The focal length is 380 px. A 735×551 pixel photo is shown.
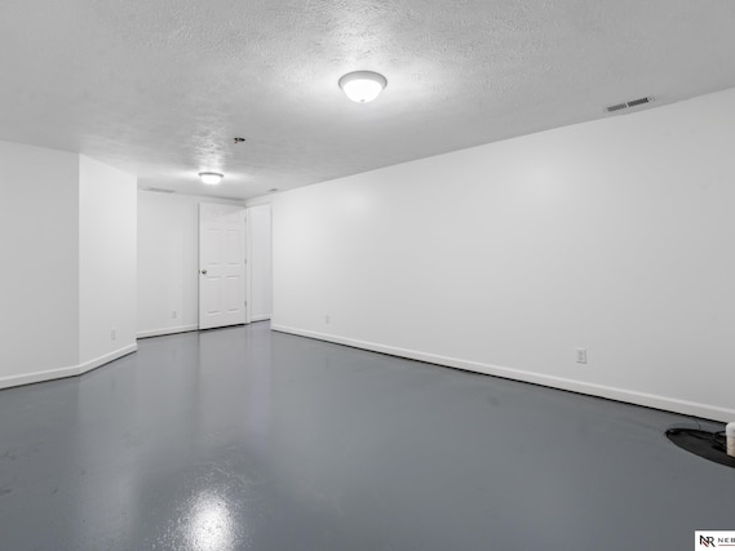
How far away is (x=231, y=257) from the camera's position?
6902 millimetres

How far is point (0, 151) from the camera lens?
3.49 meters

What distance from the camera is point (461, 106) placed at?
9.85 ft

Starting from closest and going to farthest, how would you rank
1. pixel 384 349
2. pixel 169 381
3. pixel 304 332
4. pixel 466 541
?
pixel 466 541, pixel 169 381, pixel 384 349, pixel 304 332

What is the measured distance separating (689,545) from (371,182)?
4.37 meters

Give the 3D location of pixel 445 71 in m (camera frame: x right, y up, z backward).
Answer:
(0.49, 1.30, -2.44)

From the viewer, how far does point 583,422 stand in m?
2.81

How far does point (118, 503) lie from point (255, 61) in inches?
97.8

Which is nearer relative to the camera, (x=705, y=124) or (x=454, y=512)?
(x=454, y=512)

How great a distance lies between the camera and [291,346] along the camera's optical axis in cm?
530

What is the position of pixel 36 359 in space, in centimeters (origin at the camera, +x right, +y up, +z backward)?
(-328, -83, -369)

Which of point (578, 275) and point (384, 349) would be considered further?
point (384, 349)

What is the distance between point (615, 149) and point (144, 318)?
642 centimetres

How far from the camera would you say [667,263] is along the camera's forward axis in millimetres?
3014

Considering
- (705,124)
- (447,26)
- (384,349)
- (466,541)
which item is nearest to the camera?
(466,541)

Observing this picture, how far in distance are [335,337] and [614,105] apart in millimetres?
4139

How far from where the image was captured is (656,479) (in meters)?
2.07

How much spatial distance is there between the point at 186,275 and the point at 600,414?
6.05 metres

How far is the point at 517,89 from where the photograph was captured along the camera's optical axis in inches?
107

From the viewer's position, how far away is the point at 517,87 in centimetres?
268

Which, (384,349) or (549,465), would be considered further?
(384,349)

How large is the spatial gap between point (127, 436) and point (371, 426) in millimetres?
1651

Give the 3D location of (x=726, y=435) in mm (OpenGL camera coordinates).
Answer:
(2218, -990, -2411)
